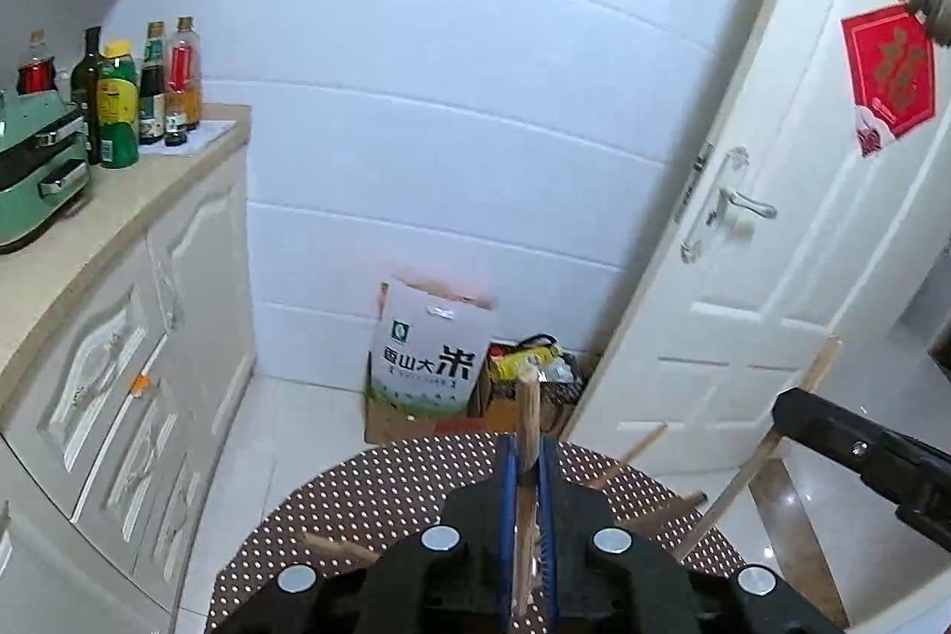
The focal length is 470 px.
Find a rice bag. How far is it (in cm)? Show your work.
Position in the image: (428, 359)
Opposite edges: (373, 334), (480, 371)
Apparent size = √((480 − 373)² + (371 − 334)²) = 113 px
Actual size ≈ 26.4 cm
Depth = focal length × actual size / apparent size = 470 × 26.4 / 113 = 109.8 cm
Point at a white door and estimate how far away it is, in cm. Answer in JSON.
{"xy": [810, 232], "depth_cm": 87.4}
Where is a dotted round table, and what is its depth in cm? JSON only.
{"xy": [389, 495], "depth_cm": 40.8}
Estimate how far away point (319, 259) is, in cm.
102.9
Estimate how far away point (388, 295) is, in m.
0.967
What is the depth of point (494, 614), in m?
0.063
